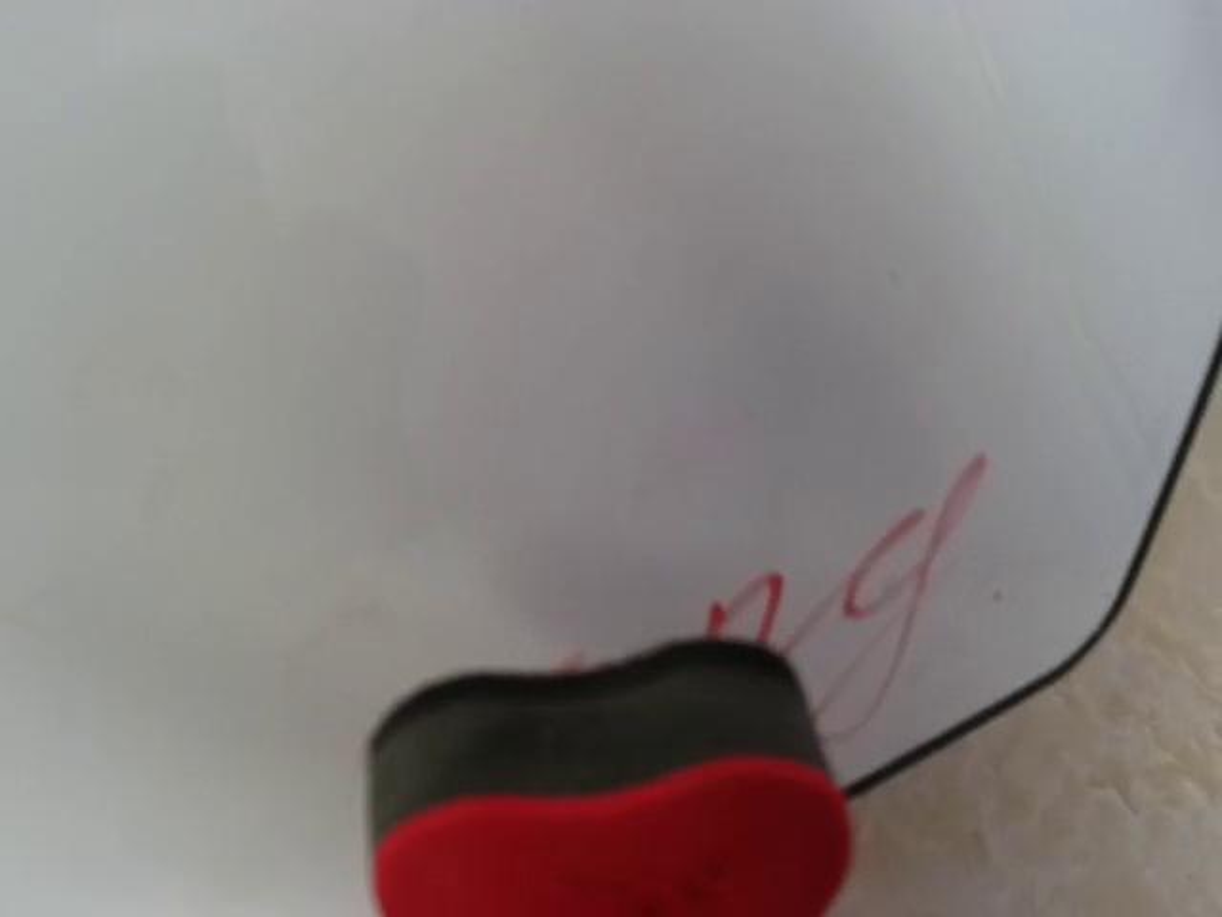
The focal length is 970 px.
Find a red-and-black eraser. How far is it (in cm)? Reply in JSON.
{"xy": [655, 784], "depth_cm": 6.6}
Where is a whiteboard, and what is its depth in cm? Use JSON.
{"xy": [447, 339], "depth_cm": 11.0}
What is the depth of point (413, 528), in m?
0.122
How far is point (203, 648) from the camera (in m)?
0.116
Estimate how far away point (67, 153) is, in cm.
8.0
